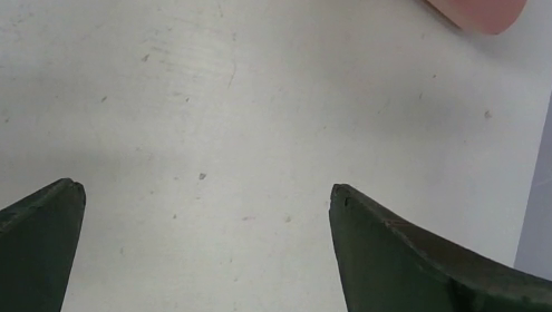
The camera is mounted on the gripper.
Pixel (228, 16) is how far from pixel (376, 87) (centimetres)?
17.0 centimeters

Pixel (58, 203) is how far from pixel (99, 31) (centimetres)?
15.2 centimeters

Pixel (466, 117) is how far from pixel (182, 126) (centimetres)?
36.6 centimeters

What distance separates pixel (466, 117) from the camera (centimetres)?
54.8 centimeters

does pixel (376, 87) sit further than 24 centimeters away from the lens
Yes

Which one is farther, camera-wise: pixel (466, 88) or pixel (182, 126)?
Pixel (466, 88)

